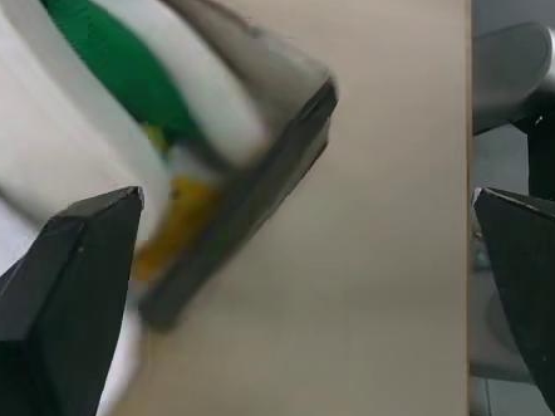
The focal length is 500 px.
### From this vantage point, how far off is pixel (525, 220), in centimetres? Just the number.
8.7

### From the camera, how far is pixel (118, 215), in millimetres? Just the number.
87

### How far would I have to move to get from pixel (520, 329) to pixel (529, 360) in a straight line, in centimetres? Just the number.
0.5

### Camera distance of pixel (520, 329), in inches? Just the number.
3.5

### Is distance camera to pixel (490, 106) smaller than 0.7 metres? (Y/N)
Y.

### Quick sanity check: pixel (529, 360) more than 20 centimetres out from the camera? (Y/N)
N.

